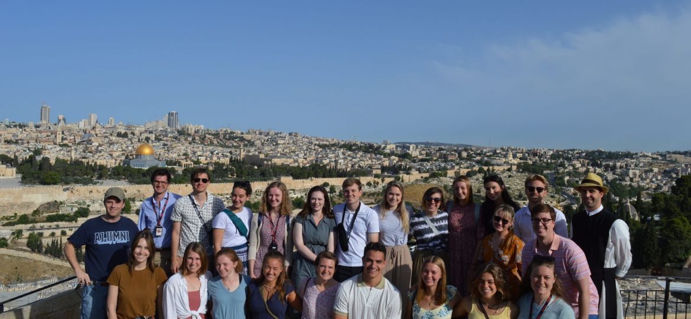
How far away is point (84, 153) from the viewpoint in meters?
64.8

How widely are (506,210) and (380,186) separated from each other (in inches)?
1777

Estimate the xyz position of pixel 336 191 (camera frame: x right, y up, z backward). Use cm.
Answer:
(-69, -256, -4334)

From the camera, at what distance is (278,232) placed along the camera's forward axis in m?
3.68

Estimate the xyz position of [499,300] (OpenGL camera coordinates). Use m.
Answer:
(0.84, -0.77, -2.92)

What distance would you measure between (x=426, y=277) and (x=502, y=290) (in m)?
0.41

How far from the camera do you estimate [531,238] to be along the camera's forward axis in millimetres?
3441

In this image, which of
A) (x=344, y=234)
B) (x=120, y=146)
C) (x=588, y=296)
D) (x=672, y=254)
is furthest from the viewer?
(x=120, y=146)

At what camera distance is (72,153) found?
203ft

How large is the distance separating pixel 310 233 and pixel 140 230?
4.17 ft

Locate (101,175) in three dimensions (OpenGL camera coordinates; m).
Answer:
(-20.45, -1.31, -44.81)

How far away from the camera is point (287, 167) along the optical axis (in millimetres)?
60656

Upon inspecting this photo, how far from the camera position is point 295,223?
3631 millimetres

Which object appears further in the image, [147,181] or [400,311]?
[147,181]

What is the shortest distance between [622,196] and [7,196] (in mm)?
45786

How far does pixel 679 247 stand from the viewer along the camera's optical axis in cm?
1880

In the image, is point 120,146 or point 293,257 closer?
point 293,257

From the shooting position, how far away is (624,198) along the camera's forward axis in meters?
42.8

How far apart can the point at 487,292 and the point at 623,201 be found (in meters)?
36.0

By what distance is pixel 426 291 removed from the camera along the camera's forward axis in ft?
9.84

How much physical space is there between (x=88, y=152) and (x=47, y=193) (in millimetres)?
37536

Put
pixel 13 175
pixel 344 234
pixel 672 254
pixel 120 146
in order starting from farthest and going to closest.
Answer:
pixel 120 146 → pixel 13 175 → pixel 672 254 → pixel 344 234

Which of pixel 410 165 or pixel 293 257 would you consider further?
pixel 410 165
